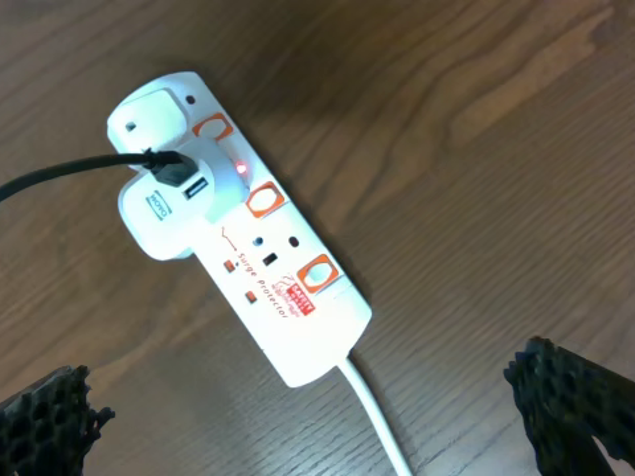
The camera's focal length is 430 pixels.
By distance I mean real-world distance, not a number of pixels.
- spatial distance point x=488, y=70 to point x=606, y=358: 19 cm
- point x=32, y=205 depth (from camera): 29 cm
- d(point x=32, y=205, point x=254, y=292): 18 cm
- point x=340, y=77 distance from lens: 28 cm
